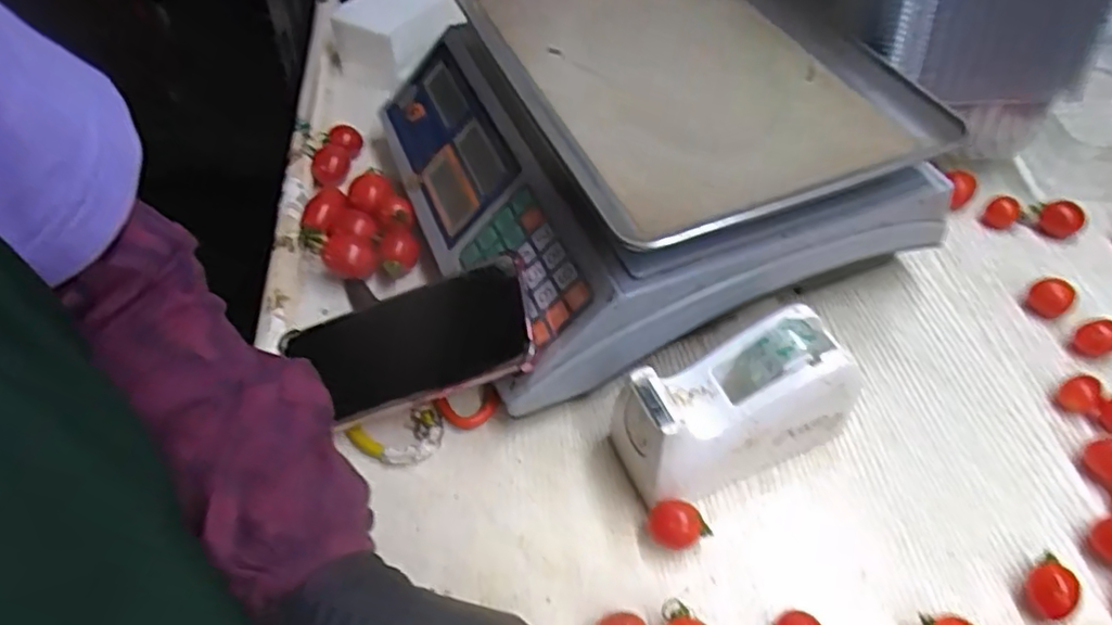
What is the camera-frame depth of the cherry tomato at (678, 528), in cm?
37.2
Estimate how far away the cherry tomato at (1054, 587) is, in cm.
34.8
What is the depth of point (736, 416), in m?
0.357
